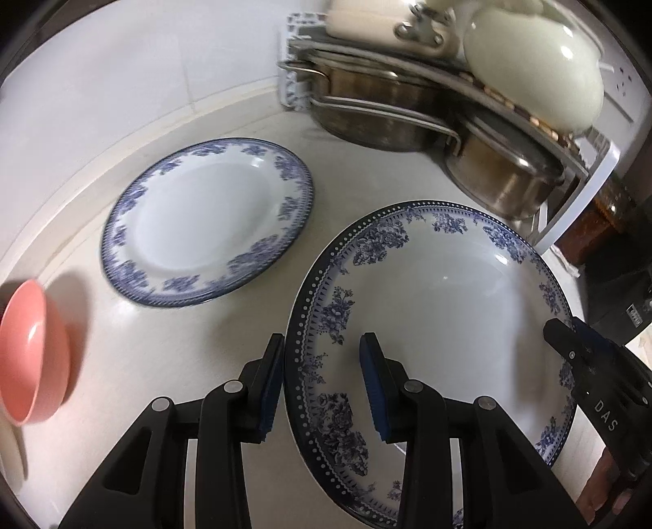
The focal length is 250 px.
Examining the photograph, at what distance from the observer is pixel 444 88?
19.3cm

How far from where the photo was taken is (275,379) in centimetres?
9.3

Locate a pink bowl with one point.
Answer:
[30,354]

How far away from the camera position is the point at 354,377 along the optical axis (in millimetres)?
112

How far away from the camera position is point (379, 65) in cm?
18.4

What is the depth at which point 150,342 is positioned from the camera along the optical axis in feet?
0.48

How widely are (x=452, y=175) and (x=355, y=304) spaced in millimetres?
233

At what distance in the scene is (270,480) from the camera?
0.11 meters

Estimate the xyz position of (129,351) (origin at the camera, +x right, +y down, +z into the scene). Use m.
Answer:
(-0.144, 0.056, 0.140)

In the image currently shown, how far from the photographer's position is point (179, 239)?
0.19 m

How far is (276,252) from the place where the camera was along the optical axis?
175 millimetres

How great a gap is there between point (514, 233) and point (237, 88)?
1.188 ft

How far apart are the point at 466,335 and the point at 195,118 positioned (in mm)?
361

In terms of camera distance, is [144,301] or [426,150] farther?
[426,150]

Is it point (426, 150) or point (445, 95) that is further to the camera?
point (426, 150)

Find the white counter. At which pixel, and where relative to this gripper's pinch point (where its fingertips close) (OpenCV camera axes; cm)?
(134,354), offset (-13.8, 2.3, 0.9)

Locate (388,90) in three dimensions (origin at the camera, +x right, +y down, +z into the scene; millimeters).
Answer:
(69, -199, 207)

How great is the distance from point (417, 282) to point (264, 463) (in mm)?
148

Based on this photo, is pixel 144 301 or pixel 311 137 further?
pixel 311 137
